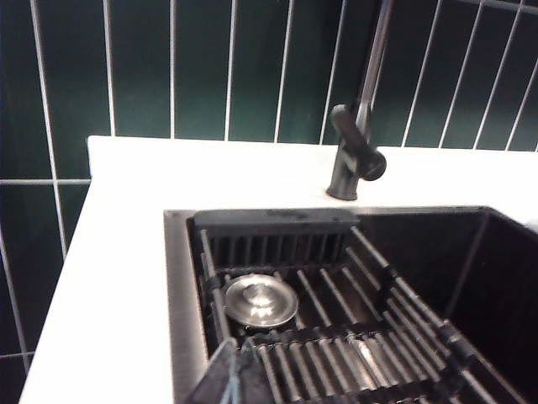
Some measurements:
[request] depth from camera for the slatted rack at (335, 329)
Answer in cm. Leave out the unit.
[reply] 40.3
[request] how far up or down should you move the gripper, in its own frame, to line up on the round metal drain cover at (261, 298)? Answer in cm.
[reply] 20.9 down
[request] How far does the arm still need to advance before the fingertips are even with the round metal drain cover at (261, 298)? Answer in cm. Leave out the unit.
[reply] 24.4
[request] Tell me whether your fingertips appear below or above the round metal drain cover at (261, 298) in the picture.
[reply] below
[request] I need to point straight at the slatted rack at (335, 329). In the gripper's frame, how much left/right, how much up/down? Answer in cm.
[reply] 7.0 to the right, then 23.2 down
